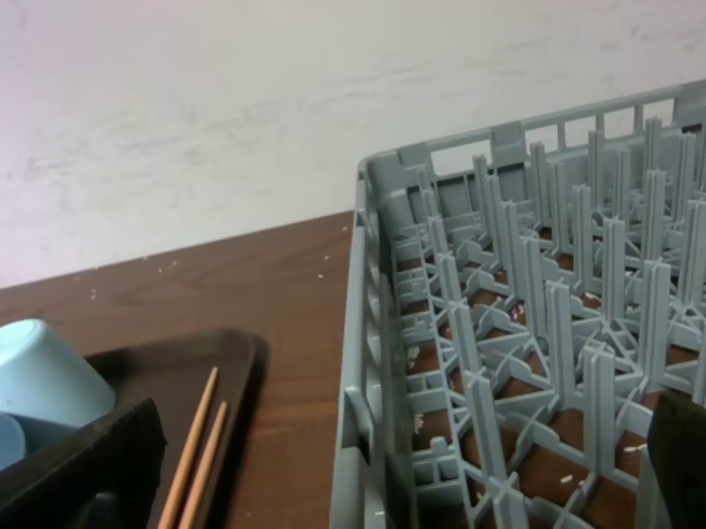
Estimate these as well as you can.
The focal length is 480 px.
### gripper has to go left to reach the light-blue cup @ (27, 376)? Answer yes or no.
Yes.

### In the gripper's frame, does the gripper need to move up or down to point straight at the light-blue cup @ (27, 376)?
Down.

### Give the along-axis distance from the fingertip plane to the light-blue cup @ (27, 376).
Approximately 18.8cm.

